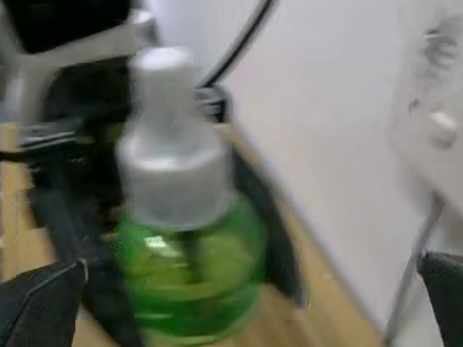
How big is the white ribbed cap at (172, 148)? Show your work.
True size: about 4.5 cm
Edges: (161, 48), (182, 230)
Size in the image = sqrt((182 - 161)^2 + (230 - 48)^2) = 183 px
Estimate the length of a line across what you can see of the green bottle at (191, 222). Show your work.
True size: about 7.6 cm
Edges: (191, 61), (191, 345)
Size in the image = 345 - 61 = 284 px
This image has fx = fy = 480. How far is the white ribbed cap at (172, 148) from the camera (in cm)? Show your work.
Distance = focal length * true size / size in the image = 480 * 4.5 / 183 = 11.8 cm
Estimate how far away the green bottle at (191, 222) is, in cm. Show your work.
Distance = focal length * true size / size in the image = 480 * 7.6 / 284 = 12.8 cm
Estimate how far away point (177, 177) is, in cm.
11.9
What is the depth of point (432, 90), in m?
0.238
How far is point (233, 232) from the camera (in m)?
0.131
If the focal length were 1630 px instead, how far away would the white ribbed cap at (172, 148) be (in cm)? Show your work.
Distance = focal length * true size / size in the image = 1630 * 4.5 / 183 = 40.1 cm
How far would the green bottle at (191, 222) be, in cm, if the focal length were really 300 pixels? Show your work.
Distance = focal length * true size / size in the image = 300 * 7.6 / 284 = 8.0 cm
